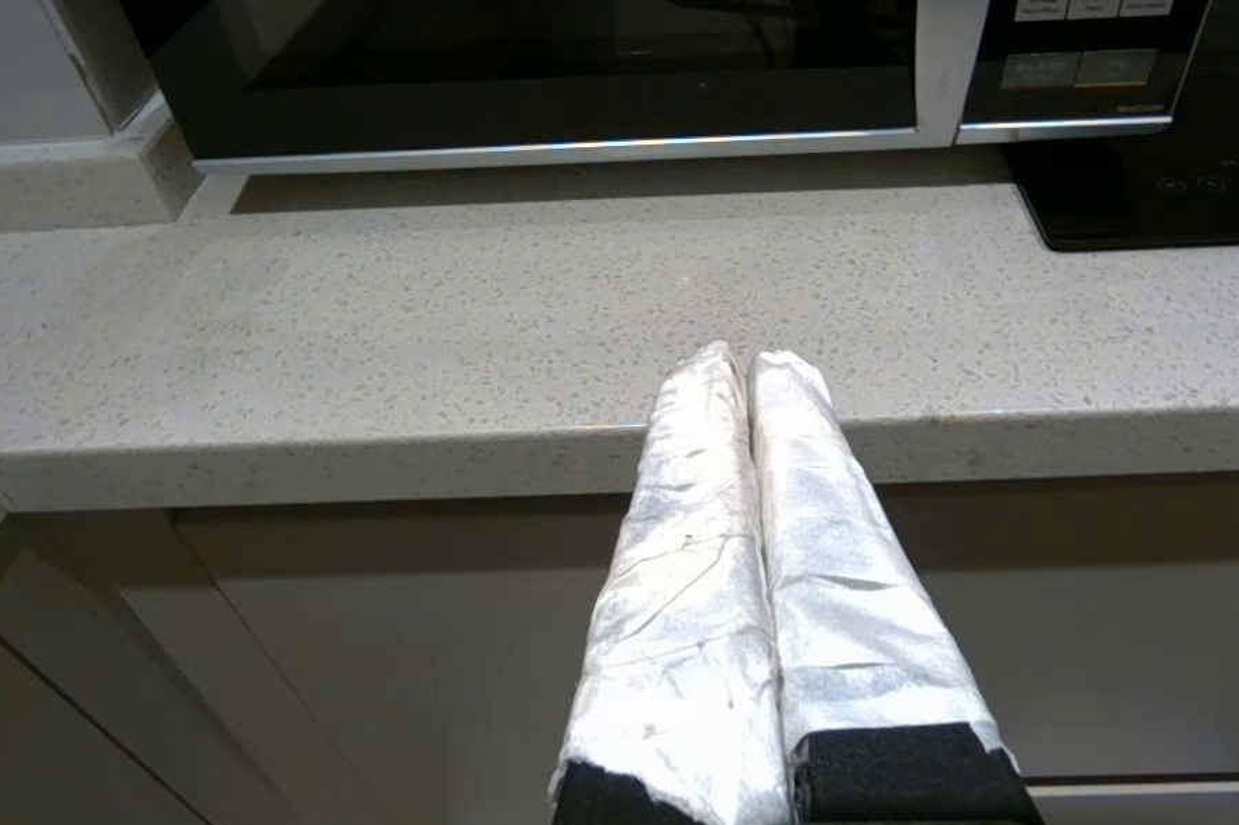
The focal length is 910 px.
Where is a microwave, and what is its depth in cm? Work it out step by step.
Location: (366, 45)
Edges: (143, 47), (1193, 47)
Apparent span = 1193 − 143 = 1050 px
Actual span ≈ 48.3 cm
Depth = focal length × actual span ÷ apparent span = 910 × 48.3 ÷ 1050 = 41.9 cm
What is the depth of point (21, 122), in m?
0.472
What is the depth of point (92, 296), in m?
0.455
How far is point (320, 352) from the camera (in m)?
0.411
